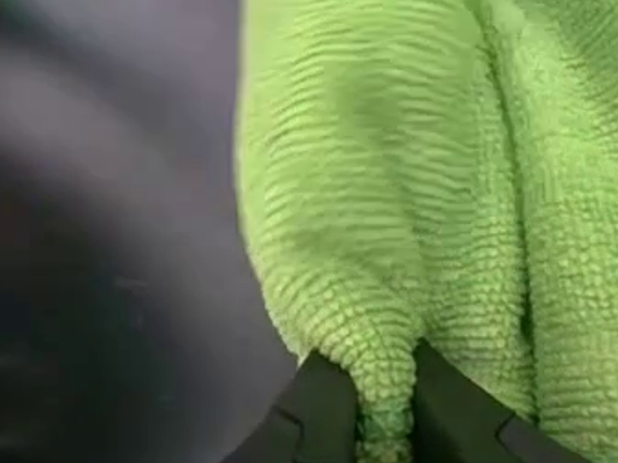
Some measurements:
**State the lateral offset of the green towel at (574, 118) with respect to the gripper tips. [mm]**
right 38

**The green towel: how far in front of the fingers, along the direction the hand points? [mm] Digits only.**
23

**Am I supposed to move up or down in my camera frame to point at the green towel?**
up

